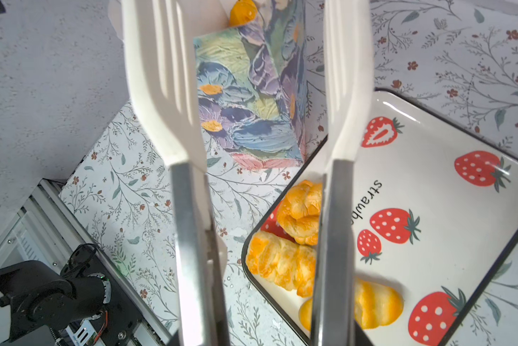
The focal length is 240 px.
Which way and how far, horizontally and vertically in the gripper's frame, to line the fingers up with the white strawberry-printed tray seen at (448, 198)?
25.2 cm to the right; 8.7 cm down
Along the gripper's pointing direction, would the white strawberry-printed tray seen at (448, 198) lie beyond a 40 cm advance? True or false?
false
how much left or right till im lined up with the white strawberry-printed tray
25.2 cm to the right
